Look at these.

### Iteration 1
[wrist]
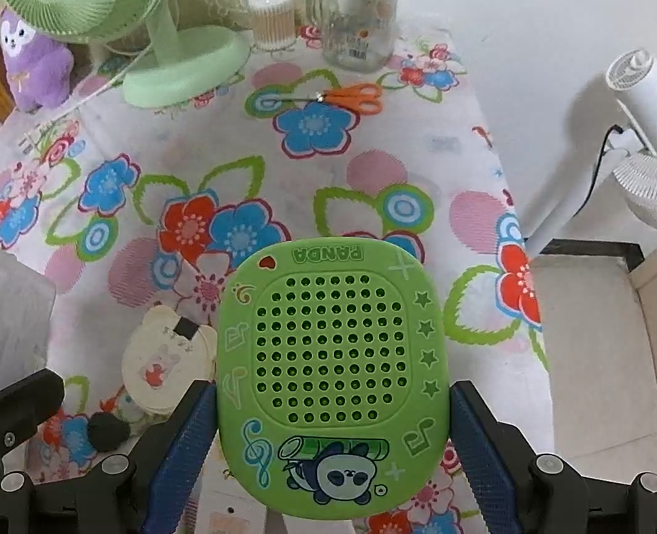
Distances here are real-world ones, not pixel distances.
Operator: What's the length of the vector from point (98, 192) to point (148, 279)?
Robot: Close to 13.5 centimeters.
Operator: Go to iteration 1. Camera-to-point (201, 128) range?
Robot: About 36.9 centimeters.
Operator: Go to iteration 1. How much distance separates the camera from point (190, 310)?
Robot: It's about 27.6 centimeters away.

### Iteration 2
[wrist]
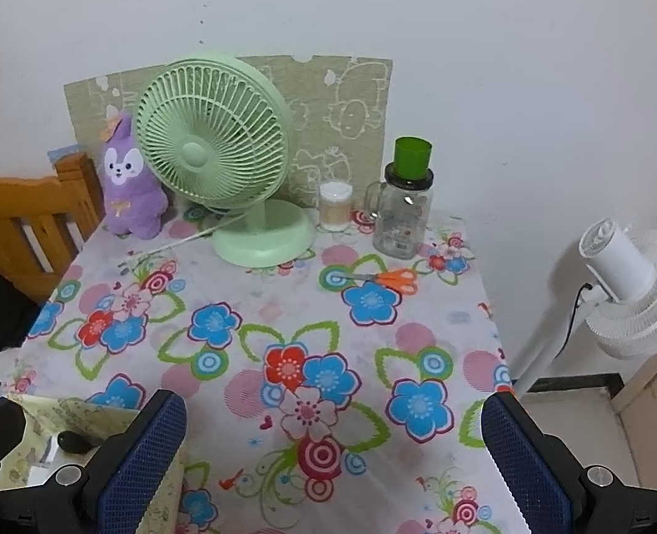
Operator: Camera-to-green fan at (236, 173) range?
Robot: About 43.3 centimeters from the camera.
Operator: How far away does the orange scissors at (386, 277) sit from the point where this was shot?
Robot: I'd say 57.3 centimeters.
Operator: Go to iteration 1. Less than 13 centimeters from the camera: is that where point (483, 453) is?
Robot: Yes
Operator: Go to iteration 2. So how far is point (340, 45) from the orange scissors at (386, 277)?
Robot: It comes to 36.9 centimeters.
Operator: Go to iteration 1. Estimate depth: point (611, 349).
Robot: Maybe 95.0 centimeters.
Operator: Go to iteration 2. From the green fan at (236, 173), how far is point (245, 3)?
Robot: Straight line: 29.7 centimeters.
